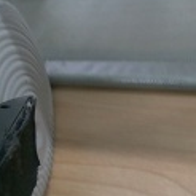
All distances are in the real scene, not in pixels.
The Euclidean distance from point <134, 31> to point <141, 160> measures 13.1cm.
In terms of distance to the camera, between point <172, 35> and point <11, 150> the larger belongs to point <172, 35>.
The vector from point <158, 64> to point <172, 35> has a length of 3.7cm.
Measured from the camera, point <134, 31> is 30.5cm away.
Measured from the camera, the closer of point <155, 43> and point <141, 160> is point <141, 160>.
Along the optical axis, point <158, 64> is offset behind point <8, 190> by 19.3cm.
